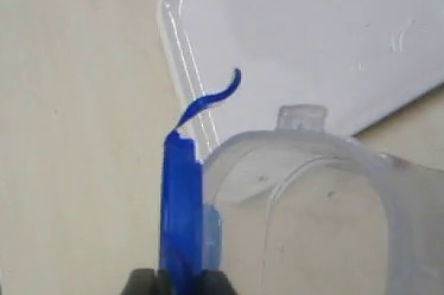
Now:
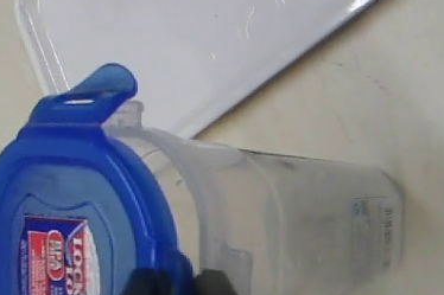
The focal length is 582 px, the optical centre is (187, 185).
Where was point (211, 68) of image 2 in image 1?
[358, 79]
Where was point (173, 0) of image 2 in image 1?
[322, 9]
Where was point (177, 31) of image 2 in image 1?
[323, 40]
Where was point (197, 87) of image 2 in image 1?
[340, 97]
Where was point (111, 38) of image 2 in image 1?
[251, 44]
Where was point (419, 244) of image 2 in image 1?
out of view
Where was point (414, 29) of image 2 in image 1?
out of view
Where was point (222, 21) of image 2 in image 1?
[374, 32]
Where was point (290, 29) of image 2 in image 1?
out of view
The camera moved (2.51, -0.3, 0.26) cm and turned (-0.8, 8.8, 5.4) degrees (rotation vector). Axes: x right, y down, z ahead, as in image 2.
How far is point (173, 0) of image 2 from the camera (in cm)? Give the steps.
Same point in image 1: (322, 9)
Lens distortion: small
Corrected for the turn = (322, 9) rotated by (0.8, -8.8, -5.4) degrees = (214, -4)
Shift in x = 214 - 173 = 41 px
Pixels from centre = 214 - 187 = 27 px
Depth = (focal length * move right - pixels from centre * move ahead) / shift = (582 * 2.51 - 27 * 0.26) / 41 = (1460.82 - 7.02) / 41 = 1453.8 / 41 = 35.5 cm
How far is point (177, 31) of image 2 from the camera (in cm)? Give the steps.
Same point in image 1: (323, 40)
Lens distortion: small
Corrected for the turn = (323, 40) rotated by (0.8, -8.8, -5.4) degrees = (218, 27)
Shift in x = 218 - 177 = 41 px
Pixels from centre = 218 - 187 = 31 px
Depth = (focal length * move right - pixels from centre * move ahead) / shift = (582 * 2.51 - 31 * 0.26) / 41 = (1460.82 - 8.06) / 41 = 1452.76 / 41 = 35.4 cm
